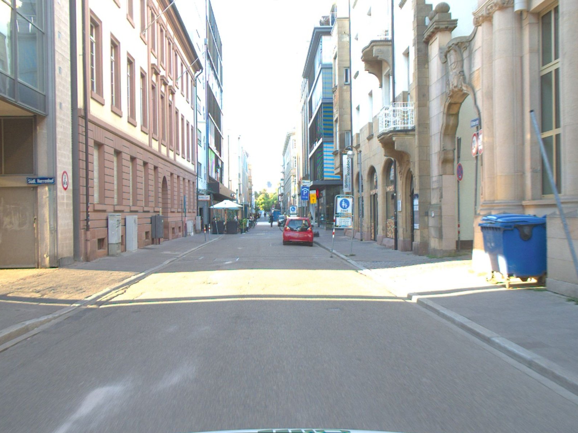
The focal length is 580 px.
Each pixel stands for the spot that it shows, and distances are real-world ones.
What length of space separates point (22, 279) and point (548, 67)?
1277 centimetres

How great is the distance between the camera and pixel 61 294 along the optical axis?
12220 millimetres

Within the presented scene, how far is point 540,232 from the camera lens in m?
11.2

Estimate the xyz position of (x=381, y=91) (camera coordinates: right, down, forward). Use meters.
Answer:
(4.21, -5.44, 26.69)

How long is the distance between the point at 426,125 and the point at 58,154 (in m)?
12.0

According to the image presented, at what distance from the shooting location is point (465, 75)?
16.6 metres

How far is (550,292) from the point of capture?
1036 centimetres

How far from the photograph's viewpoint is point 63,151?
56.6ft

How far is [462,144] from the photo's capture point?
20.3 m

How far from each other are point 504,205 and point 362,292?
3696 millimetres

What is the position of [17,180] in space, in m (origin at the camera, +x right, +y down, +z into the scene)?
(-7.83, -0.99, 16.63)

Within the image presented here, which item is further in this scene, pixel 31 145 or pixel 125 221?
pixel 125 221

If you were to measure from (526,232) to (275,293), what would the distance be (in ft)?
16.3

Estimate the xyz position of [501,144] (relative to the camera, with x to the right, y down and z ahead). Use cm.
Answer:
(468, -151, 1299)

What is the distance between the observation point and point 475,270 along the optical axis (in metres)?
14.4

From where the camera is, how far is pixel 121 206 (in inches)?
934

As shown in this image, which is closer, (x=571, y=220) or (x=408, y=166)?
(x=571, y=220)

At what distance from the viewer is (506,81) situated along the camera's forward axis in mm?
12869

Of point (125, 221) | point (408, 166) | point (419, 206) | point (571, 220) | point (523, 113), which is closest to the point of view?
point (571, 220)

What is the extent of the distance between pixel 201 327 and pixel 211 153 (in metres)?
54.4

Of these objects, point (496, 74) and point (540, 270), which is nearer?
point (540, 270)

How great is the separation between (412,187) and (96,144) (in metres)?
11.9

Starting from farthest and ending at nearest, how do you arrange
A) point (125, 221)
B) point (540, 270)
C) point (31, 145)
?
point (125, 221) → point (31, 145) → point (540, 270)
